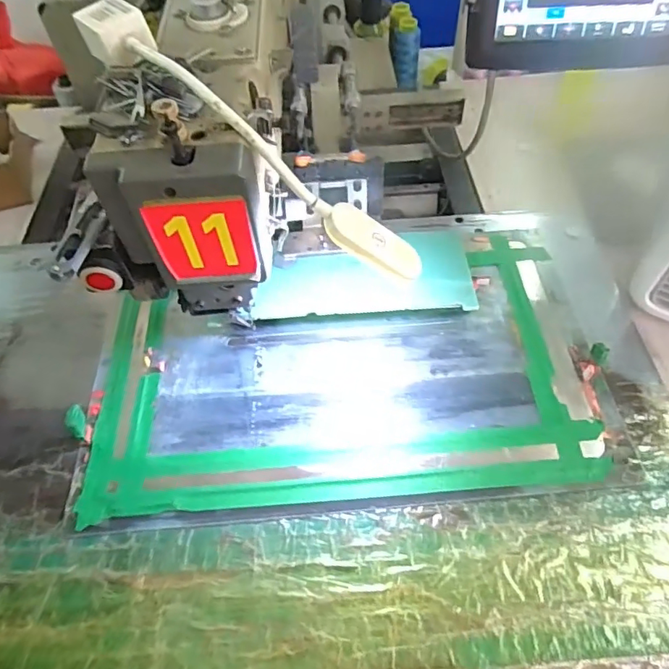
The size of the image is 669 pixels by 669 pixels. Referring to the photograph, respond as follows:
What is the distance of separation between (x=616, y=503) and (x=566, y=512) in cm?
4.2

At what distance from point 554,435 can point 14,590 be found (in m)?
0.455

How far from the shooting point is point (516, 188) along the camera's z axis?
67.3cm

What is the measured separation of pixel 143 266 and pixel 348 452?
230 mm

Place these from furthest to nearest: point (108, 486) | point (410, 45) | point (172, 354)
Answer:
point (410, 45) > point (172, 354) > point (108, 486)

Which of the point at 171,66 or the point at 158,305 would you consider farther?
the point at 158,305

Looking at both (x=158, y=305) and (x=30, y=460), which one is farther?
(x=158, y=305)

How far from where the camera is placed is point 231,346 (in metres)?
0.530

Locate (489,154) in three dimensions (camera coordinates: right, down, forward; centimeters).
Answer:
(21.4, -24.8, 72.1)

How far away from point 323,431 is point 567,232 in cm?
37.5

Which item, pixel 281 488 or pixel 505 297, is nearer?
pixel 281 488

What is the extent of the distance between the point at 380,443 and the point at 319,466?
0.057m

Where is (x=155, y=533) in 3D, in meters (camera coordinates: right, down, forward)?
(-0.144, 0.160, 0.427)

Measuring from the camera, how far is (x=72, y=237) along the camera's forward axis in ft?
1.242

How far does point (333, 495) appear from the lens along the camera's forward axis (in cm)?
44.4

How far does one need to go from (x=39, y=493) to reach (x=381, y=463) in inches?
11.58

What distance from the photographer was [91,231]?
1.246 feet

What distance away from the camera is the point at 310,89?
0.605 meters

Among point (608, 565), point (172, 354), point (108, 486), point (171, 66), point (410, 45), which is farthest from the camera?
point (410, 45)

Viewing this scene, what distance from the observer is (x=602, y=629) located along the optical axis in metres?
0.375

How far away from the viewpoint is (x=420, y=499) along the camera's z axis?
0.435m

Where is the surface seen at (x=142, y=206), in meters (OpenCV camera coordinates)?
(-0.123, -0.082, 0.341)

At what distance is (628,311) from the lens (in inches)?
21.25
